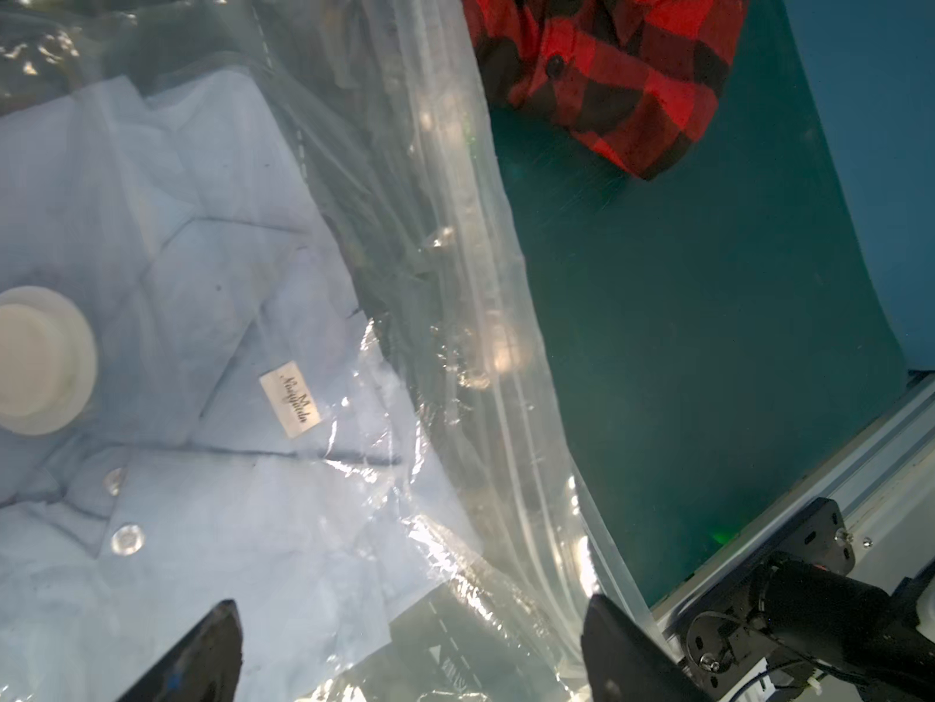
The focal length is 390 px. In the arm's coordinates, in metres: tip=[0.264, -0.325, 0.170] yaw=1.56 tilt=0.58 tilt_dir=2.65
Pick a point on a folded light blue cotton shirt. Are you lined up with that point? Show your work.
Folded light blue cotton shirt: at (222, 516)
Going straight down, the gripper lands at: (353, 468)
Gap right in the image: about -0.061 m
Gap up in the image: about -0.017 m
Image right, in the arm's axes = (cos(yaw), sin(yaw)) = (cos(1.56), sin(1.56)) = (0.011, 1.000)
Image up, in the arm's axes = (-sin(yaw), cos(yaw)) = (-1.000, 0.011)
Move = gap right * image right + gap up * image up = -0.061 * (0.011, 1.000) + (-0.017) * (-1.000, 0.011) = (0.016, -0.061) m
New position = tip + move = (0.264, -0.325) + (0.016, -0.061) = (0.280, -0.386) m
Length of the move = sqrt(0.016^2 + (-0.061)^2) = 0.063 m
Lined up (within 0.02 m)? 0.063 >= 0.02, so no
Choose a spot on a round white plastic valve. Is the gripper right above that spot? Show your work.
Round white plastic valve: at (30, 360)
Going straight down, the gripper lands at: (353, 468)
Gap right in the image: about -0.127 m
Gap up in the image: about 0.051 m
Image right, in the arm's axes = (cos(yaw), sin(yaw)) = (cos(1.56), sin(1.56)) = (0.011, 1.000)
Image up, in the arm's axes = (-sin(yaw), cos(yaw)) = (-1.000, 0.011)
Move = gap right * image right + gap up * image up = -0.127 * (0.011, 1.000) + 0.051 * (-1.000, 0.011) = (-0.052, -0.126) m
New position = tip + move = (0.264, -0.325) + (-0.052, -0.126) = (0.212, -0.451) m
Length of the move = sqrt((-0.052)^2 + (-0.126)^2) = 0.136 m
Lined up (within 0.02 m)? 0.136 >= 0.02, so no
